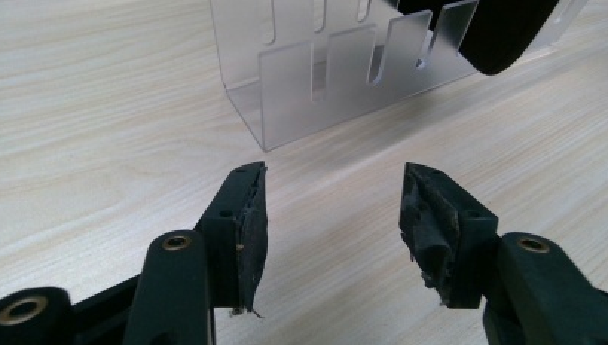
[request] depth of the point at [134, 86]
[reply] 22.4 cm
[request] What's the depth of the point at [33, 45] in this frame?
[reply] 24.5 cm
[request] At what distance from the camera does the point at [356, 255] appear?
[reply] 16.0 cm
